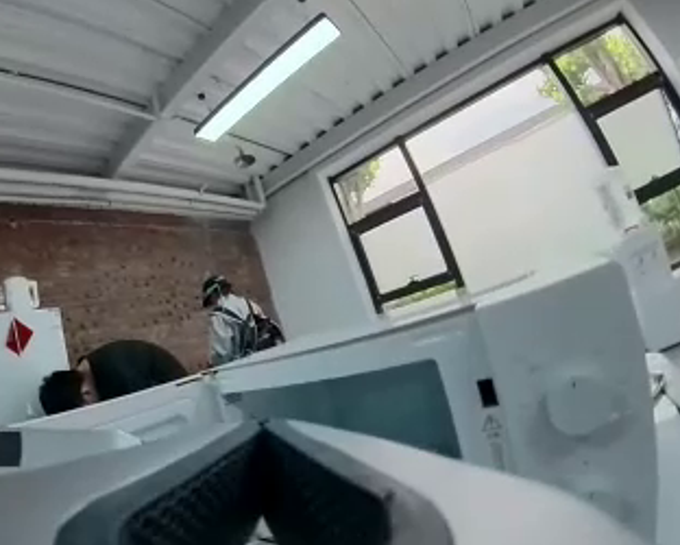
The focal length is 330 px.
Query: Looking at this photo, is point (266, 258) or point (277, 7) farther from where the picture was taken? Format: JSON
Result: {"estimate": "point (266, 258)"}
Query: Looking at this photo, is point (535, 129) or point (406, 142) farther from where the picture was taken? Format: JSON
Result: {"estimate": "point (406, 142)"}
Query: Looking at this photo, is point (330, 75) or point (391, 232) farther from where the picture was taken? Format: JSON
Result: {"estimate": "point (391, 232)"}
